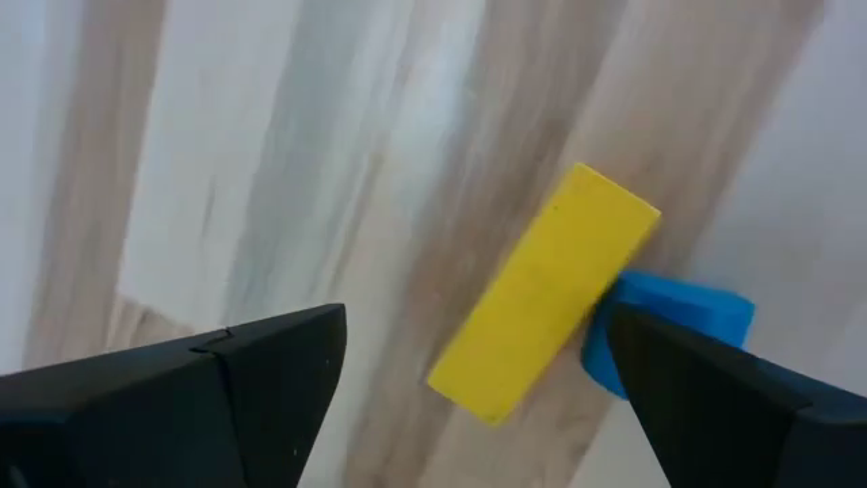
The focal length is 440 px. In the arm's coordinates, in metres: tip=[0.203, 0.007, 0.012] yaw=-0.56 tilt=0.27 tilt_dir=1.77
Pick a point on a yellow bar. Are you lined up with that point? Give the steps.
Yellow bar: at (545, 293)
Where the gripper would land: (483, 308)
Offset right in the image ≈ 0.017 m
Offset up in the image ≈ 0.005 m
Image right, in the arm's axes = (cos(yaw), sin(yaw)) = (cos(-0.56), sin(-0.56)) = (0.847, -0.531)
Image up, in the arm's axes = (-sin(yaw), cos(yaw)) = (0.531, 0.847)
Move = offset right × image right + offset up × image up = 0.017 × (0.847, -0.531) + 0.005 × (0.531, 0.847) = (0.017, -0.005) m
New position = tip + move = (0.203, 0.007) + (0.017, -0.005) = (0.220, 0.002) m
Distance to move = √(0.017² + (-0.005)²) = 0.018 m
Lined up (within 0.02 m)? 0.018 < 0.02, so yes
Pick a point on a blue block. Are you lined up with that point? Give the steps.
Blue block: at (703, 311)
Where the gripper would land: (483, 308)
Offset right in the image ≈ 0.055 m
Offset up in the image ≈ 0.004 m
Image right, in the arm's axes = (cos(yaw), sin(yaw)) = (cos(-0.56), sin(-0.56)) = (0.847, -0.531)
Image up, in the arm's axes = (-sin(yaw), cos(yaw)) = (0.531, 0.847)
Move = offset right × image right + offset up × image up = 0.055 × (0.847, -0.531) + 0.004 × (0.531, 0.847) = (0.049, -0.026) m
New position = tip + move = (0.203, 0.007) + (0.049, -0.026) = (0.252, -0.019) m
Distance to move = √(0.049² + (-0.026)²) = 0.055 m
Lined up (within 0.02 m)? 0.055 ≥ 0.02, so no
